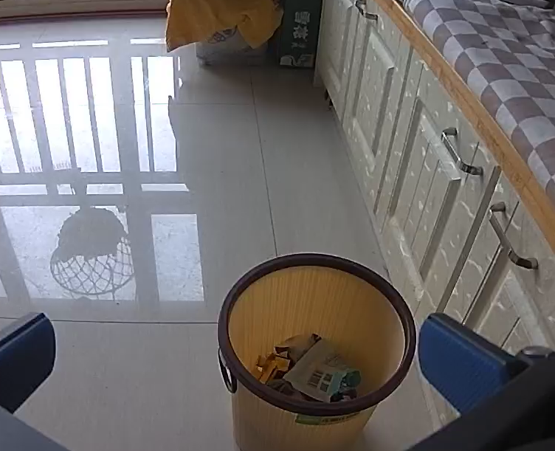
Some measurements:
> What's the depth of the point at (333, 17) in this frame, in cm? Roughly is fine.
142cm
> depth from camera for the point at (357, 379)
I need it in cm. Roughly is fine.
78cm
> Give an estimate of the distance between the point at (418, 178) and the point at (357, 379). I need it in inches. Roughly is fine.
13in
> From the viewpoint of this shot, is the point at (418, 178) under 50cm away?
no
